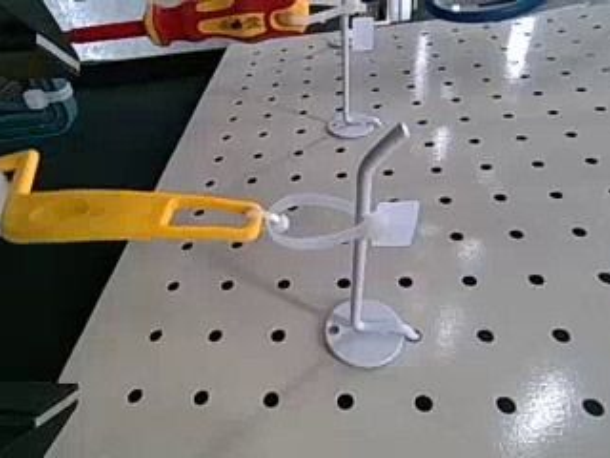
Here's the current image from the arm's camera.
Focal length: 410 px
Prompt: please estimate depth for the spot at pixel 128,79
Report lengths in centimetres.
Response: 47.7

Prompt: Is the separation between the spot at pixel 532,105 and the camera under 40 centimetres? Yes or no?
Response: Yes.

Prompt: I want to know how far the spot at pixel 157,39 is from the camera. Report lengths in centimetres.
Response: 24.4

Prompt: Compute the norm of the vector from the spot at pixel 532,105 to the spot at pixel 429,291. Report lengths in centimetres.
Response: 18.6

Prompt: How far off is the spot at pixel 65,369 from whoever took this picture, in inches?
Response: 6.9

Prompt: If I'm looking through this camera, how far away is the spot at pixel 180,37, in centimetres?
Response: 24.3

